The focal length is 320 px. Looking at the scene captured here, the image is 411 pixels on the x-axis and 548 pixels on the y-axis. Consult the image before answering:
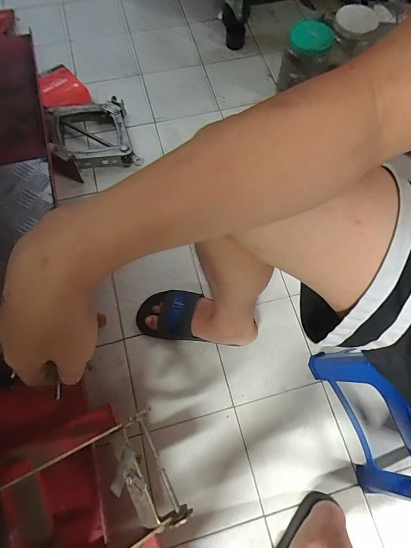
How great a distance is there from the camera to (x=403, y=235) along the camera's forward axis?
281 millimetres

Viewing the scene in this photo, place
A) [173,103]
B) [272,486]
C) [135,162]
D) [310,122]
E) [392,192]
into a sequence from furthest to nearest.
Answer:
1. [173,103]
2. [135,162]
3. [272,486]
4. [392,192]
5. [310,122]

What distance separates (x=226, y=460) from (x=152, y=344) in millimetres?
279

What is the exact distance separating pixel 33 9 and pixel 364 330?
4.146 feet

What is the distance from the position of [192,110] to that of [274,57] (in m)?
0.325

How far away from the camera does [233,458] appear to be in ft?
2.103

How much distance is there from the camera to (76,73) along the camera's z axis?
101.5 cm

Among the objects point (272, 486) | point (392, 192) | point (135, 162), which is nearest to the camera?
point (392, 192)

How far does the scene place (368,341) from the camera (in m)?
0.362

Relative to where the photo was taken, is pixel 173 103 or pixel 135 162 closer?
pixel 135 162

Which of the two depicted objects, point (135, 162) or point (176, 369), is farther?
point (135, 162)

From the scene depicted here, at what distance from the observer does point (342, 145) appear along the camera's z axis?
7.95 inches

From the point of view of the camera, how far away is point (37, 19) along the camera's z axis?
3.165ft

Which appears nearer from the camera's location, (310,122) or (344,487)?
(310,122)

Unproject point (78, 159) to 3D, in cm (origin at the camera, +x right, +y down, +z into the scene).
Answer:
(-31.4, -28.4, 79.1)

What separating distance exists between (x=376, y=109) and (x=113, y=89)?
0.954m

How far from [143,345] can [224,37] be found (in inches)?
38.56

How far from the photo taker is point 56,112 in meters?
0.833

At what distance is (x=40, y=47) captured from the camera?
97.4cm

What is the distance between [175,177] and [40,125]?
2.052 feet

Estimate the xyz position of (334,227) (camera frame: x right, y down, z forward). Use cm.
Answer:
(11.1, -4.0, 27.3)

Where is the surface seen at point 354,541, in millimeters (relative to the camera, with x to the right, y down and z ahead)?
(274, 493, 587)

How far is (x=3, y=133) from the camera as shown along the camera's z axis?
602 millimetres
